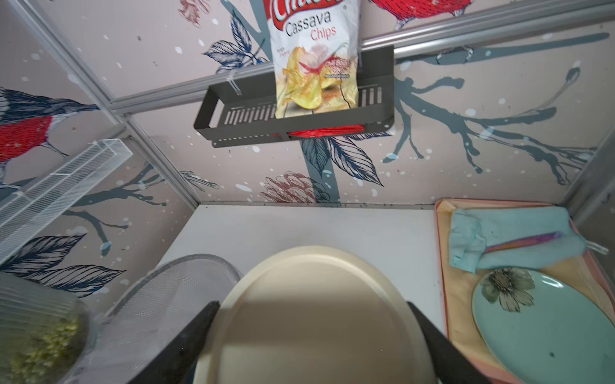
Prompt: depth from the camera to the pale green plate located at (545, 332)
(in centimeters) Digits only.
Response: 37.5

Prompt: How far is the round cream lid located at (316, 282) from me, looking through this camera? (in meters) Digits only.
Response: 0.090

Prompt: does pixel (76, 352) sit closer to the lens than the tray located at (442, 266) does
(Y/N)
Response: Y

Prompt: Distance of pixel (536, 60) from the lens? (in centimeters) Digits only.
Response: 37.4

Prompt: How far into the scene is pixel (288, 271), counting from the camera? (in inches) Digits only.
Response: 3.6

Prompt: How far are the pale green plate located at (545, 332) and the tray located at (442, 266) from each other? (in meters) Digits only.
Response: 0.174

